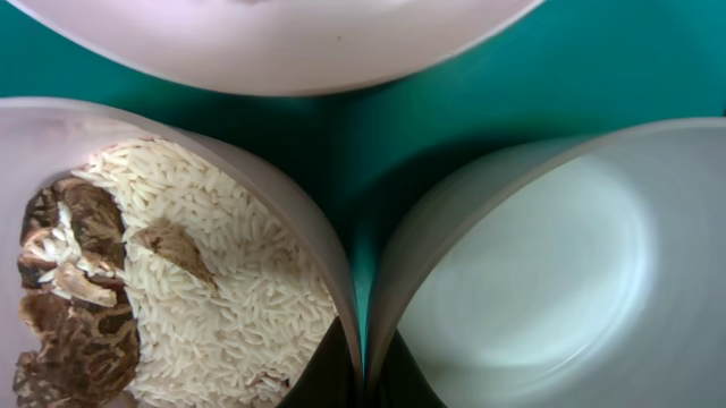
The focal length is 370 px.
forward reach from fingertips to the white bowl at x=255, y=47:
39 millimetres
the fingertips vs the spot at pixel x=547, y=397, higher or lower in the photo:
higher
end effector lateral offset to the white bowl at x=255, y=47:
left: 29 millimetres
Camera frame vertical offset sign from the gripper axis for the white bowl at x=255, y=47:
up
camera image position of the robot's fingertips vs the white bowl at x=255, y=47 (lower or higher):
lower
